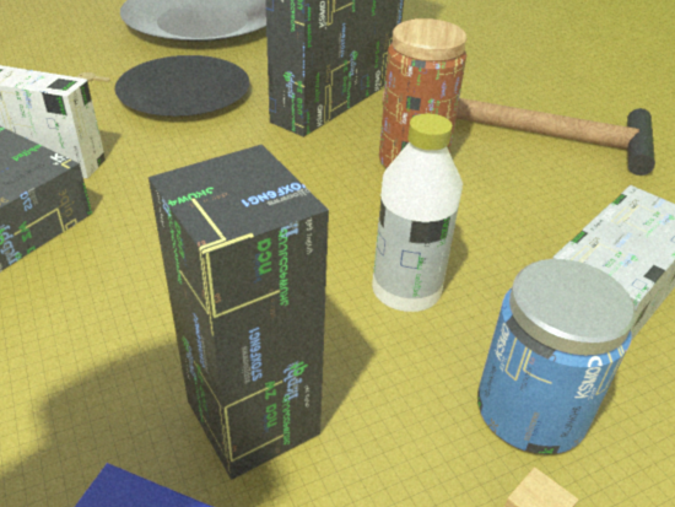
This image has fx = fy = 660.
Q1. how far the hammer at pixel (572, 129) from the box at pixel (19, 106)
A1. The box at pixel (19, 106) lies at a distance from the hammer at pixel (572, 129) of about 59.9 centimetres.

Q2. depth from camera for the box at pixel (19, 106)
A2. Along the camera's viewing axis, the box at pixel (19, 106) is 64.6 centimetres out.

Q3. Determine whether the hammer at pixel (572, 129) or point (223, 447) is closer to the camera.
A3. Looking at the hammer at pixel (572, 129) and point (223, 447), what sits nearer the lens is point (223, 447).

